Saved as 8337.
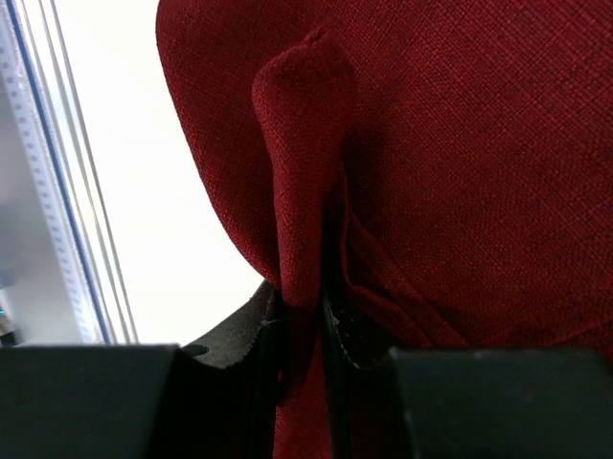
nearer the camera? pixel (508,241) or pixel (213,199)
Pixel (508,241), by the look of it.
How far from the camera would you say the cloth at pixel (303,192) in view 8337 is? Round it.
Looks like 4 inches.
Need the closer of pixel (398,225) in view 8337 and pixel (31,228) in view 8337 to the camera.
Pixel (398,225) in view 8337 sits closer.
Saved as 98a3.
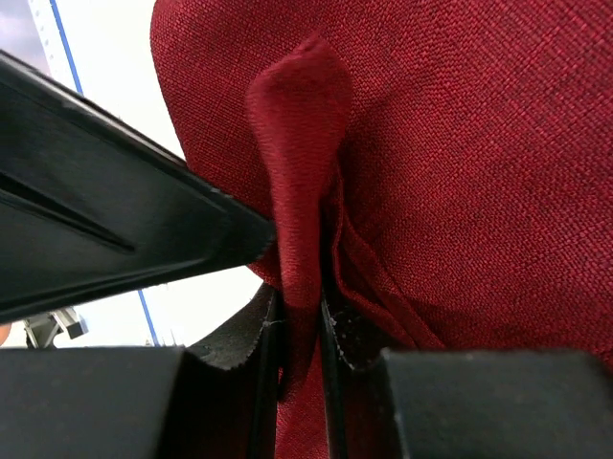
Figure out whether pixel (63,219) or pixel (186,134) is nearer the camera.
Pixel (63,219) is the nearer one.
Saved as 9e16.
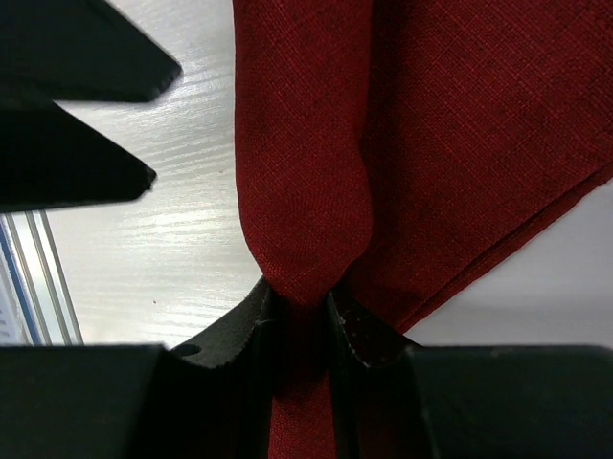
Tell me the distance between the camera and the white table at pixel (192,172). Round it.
Close to 7 inches.
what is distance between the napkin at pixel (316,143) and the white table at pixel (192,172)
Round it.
My estimate is 3 inches.
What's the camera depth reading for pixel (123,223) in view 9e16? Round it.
The depth is 8 inches.
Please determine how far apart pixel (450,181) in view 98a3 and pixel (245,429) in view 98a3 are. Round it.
That's roughly 3 inches.
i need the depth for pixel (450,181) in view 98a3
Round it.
I'd estimate 4 inches.
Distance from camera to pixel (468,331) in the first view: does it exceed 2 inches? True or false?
true
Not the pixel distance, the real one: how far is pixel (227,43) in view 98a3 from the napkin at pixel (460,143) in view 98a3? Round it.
roughly 3 inches
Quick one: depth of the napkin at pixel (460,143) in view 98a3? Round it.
4 inches or so.
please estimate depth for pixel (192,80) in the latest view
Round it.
6 inches, roughly.
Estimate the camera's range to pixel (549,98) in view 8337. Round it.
Somewhere near 3 inches.
